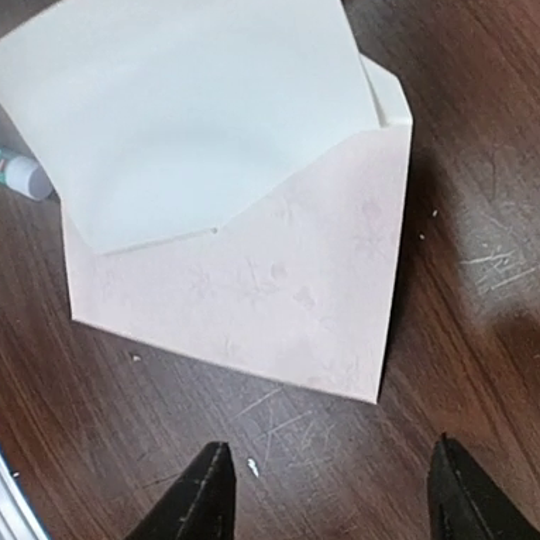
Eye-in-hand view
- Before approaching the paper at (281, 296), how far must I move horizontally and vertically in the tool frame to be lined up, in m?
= left 0.019, down 0.020
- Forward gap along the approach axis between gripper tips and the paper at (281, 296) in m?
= 0.096
